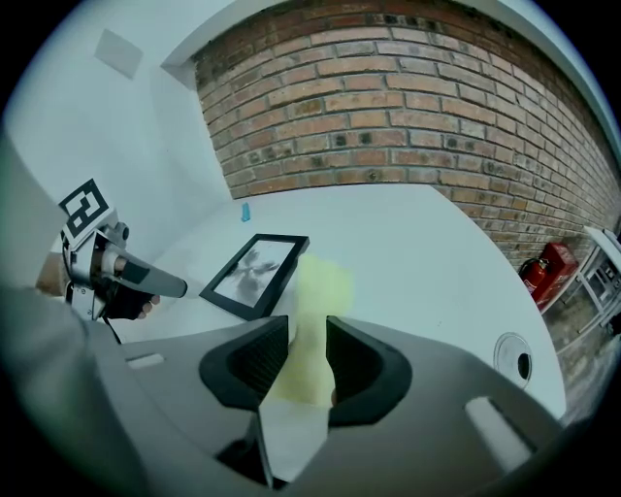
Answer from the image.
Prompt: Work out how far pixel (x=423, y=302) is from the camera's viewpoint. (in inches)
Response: approx. 4.9 in

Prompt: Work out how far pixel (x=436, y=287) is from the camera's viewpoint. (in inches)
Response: approx. 5.2 in

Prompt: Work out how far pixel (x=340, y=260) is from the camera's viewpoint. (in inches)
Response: approx. 7.7 in

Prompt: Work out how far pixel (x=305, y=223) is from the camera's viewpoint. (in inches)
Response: approx. 11.8 in

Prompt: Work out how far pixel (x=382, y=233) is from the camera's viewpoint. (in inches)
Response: approx. 8.9 in

